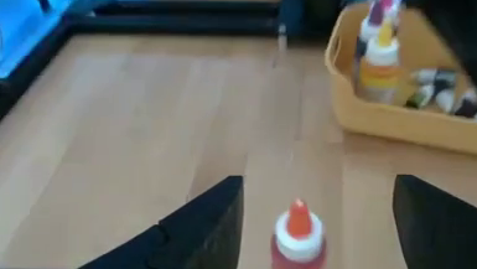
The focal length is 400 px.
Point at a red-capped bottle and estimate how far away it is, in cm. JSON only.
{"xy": [299, 233], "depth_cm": 23.0}
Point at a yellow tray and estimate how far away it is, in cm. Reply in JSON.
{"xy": [439, 130], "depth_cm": 36.4}
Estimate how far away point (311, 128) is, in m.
0.423
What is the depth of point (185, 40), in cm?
55.1
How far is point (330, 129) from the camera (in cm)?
42.0
